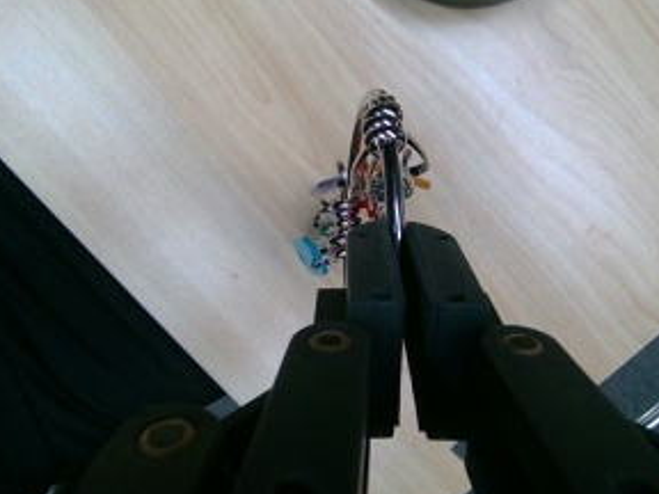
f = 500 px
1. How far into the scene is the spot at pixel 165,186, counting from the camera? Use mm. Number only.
292
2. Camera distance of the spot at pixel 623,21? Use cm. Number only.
28.8
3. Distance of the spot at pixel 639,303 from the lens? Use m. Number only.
0.317
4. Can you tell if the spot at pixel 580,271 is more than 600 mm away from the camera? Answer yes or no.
no
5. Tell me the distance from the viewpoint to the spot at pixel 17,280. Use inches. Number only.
11.7
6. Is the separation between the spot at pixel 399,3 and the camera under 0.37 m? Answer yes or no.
yes
